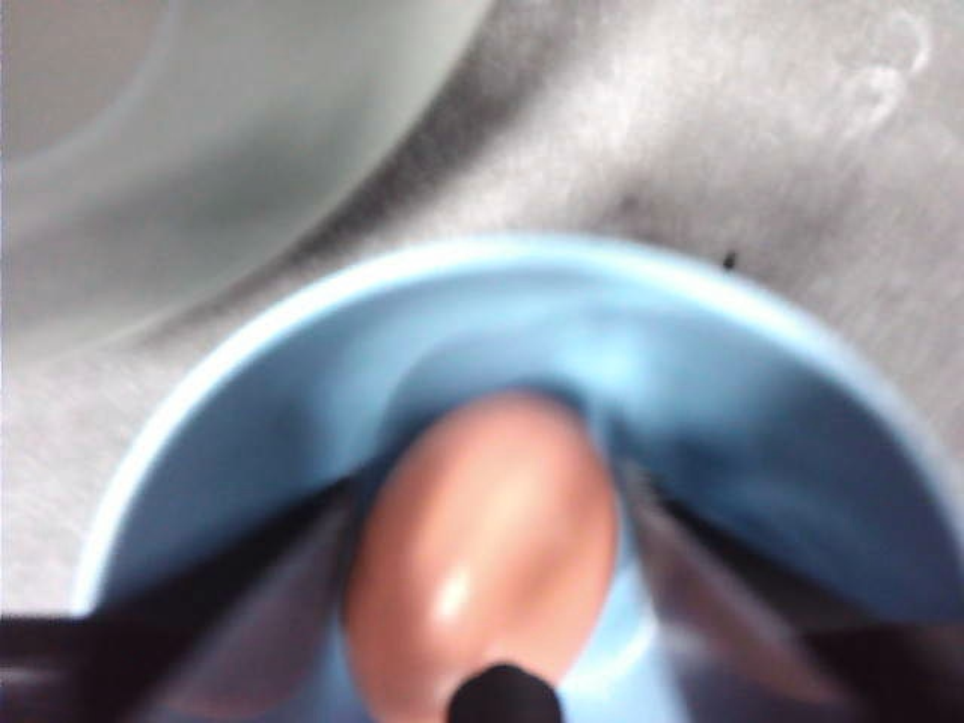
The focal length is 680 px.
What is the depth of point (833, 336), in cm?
14.4
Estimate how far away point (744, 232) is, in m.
0.14
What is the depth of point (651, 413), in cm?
13.2
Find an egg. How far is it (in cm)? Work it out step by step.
Location: (485, 550)
Edges: (354, 558), (615, 558)
Span in the image = 615 - 354 = 261 px
Real span ≈ 4.6 cm
Distance from the camera = focal length * real span / span in the image = 680 * 4.6 / 261 = 12.0 cm
